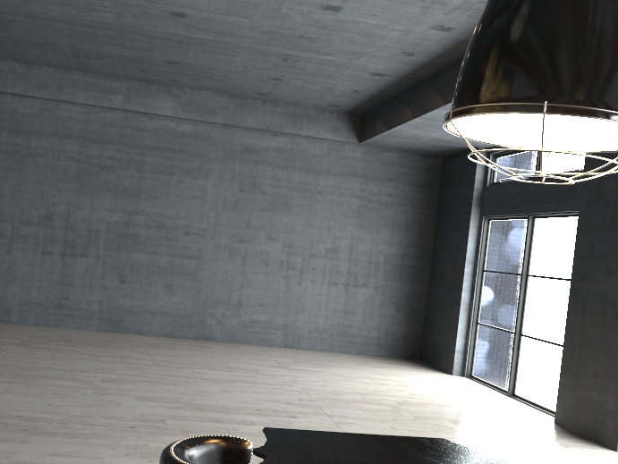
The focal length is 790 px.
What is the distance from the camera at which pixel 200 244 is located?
1394 cm

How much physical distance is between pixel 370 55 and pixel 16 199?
22.1 feet

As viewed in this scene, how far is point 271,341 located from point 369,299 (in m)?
1.97

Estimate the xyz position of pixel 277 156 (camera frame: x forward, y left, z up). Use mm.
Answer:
(14214, 559, 1355)

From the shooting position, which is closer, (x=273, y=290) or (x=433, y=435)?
(x=433, y=435)

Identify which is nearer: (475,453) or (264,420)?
(475,453)

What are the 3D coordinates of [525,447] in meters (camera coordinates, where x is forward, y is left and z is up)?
(8.14, -2.24, -2.23)

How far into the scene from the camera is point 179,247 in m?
13.9

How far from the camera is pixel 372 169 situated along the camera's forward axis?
14550 millimetres

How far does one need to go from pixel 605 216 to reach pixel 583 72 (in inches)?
301

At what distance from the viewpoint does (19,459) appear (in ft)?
18.9

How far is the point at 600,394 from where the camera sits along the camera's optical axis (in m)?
8.88

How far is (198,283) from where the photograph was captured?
13.9 m

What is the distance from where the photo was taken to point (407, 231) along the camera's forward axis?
14677 millimetres

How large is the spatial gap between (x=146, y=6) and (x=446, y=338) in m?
7.52

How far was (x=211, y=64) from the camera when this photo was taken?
1174cm

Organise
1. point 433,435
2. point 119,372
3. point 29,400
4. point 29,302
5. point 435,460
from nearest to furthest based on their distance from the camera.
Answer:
point 435,460 → point 29,400 → point 433,435 → point 119,372 → point 29,302

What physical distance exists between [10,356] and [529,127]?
29.3 ft

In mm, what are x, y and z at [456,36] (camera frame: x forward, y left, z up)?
(8911, -1644, 2179)

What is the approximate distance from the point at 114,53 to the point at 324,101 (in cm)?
363

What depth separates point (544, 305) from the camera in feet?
35.9

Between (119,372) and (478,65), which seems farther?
(119,372)

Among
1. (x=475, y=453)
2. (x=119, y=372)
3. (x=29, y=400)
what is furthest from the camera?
(x=119, y=372)
